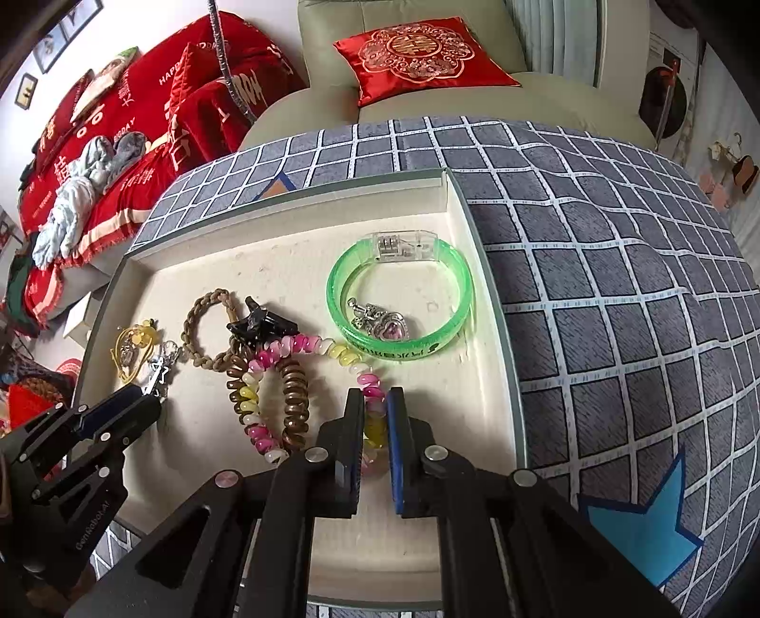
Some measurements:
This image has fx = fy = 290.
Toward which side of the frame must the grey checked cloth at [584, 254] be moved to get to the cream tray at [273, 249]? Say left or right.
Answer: Left
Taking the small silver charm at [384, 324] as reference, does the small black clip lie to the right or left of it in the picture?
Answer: Left
